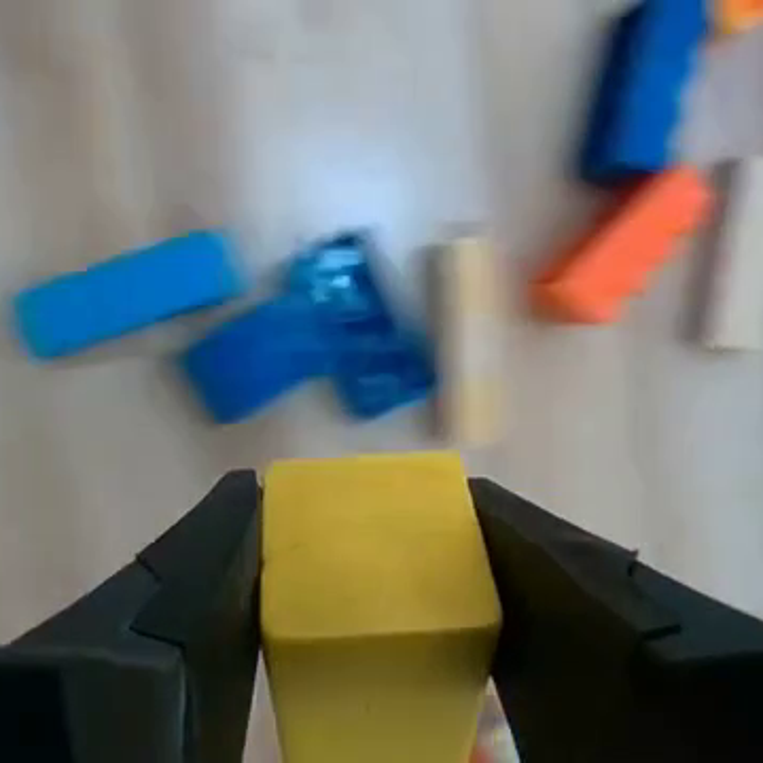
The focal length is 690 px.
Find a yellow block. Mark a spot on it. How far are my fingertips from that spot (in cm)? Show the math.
Where the fingertips would meet: pixel (367, 501), depth ≈ 10.9 cm
Yellow block: pixel (378, 571), depth ≈ 8.7 cm
Forward = object depth - fingertip depth = 8.7 - 10.9 = -2.2 cm
Right of the fingertips ≈ -0.1 cm
Down from the fingertips ≈ 0.5 cm
Distance = sqrt(forward^2 + right^2 + down^2) = sqrt((-2.2)^2 + (-0.1)^2 + 0.5^2) = 2.3 cm
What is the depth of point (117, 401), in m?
0.26
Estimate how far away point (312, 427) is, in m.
0.27
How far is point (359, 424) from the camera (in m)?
0.27
